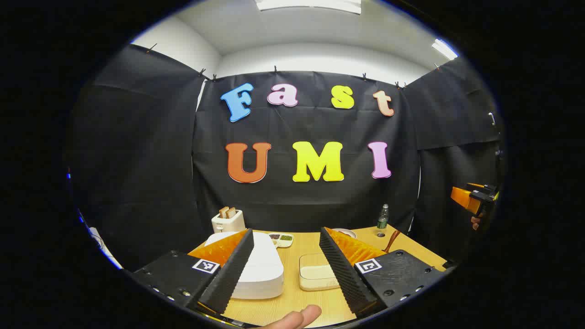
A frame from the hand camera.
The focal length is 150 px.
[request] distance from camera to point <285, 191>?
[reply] 91.2 centimetres
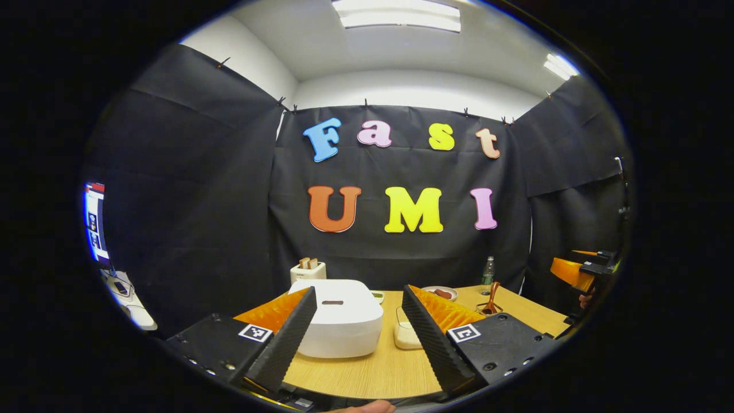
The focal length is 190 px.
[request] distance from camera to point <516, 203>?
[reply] 85.1 centimetres
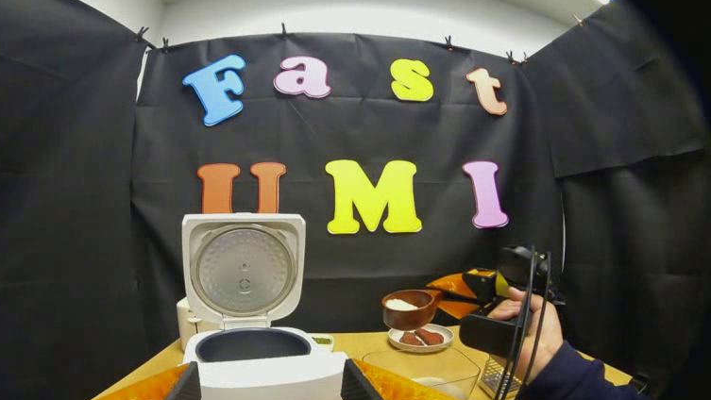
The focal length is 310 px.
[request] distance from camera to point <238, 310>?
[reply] 52.0 centimetres
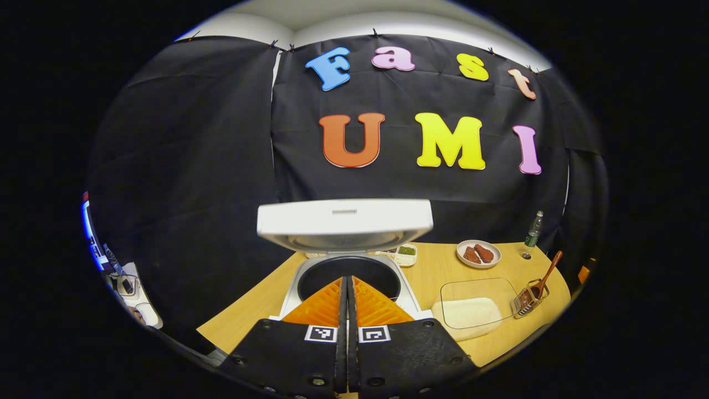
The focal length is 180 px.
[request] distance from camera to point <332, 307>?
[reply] 9.8 centimetres
